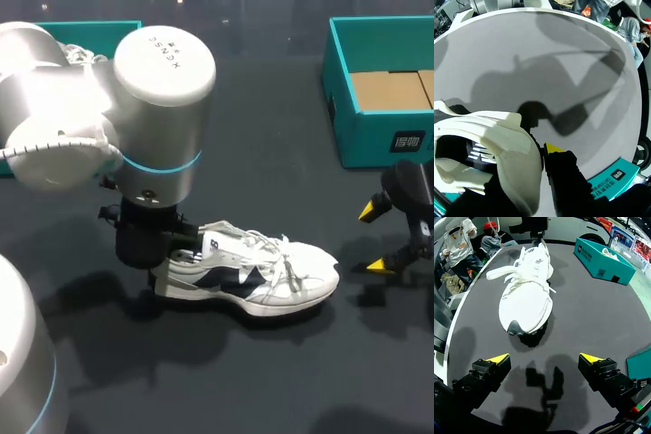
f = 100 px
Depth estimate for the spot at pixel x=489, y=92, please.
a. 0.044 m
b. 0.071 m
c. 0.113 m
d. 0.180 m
d. 0.180 m

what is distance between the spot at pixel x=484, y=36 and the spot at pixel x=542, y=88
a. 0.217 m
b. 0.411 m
a. 0.217 m

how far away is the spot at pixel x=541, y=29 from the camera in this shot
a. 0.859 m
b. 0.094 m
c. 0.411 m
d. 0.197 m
d. 0.197 m

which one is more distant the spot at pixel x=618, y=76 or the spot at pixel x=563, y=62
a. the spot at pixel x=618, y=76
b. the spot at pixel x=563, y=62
a. the spot at pixel x=618, y=76

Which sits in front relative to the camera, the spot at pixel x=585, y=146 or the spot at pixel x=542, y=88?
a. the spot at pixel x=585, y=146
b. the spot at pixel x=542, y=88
b. the spot at pixel x=542, y=88

